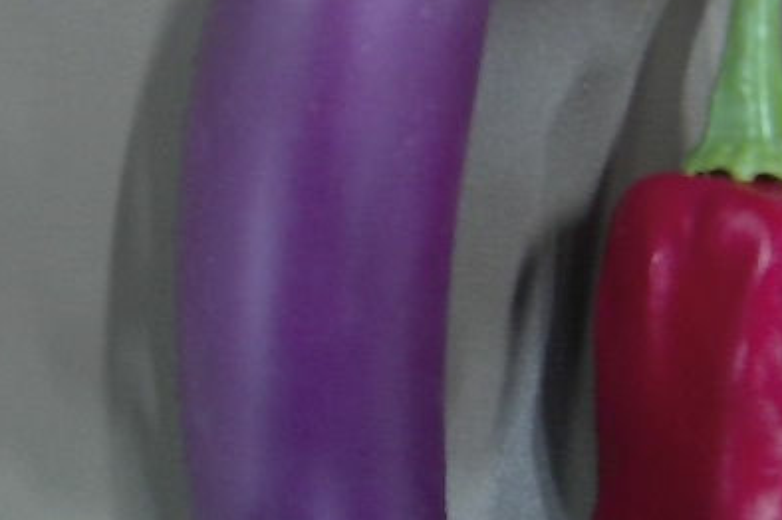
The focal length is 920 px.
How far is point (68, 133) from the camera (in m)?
0.155
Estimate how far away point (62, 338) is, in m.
0.161
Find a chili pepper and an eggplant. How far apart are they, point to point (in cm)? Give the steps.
Chili pepper: pixel (749, 282), depth: about 12.0 cm
Eggplant: pixel (334, 90), depth: about 11.5 cm
Difference in the image plane: about 6.0 cm
Depth difference = 12.0 - 11.5 = 0.5 cm
Distance = sqrt(difference in the image plane^2 + depth difference^2) = sqrt(6.0^2 + 0.5^2) = 6.0 cm
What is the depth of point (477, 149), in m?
0.154
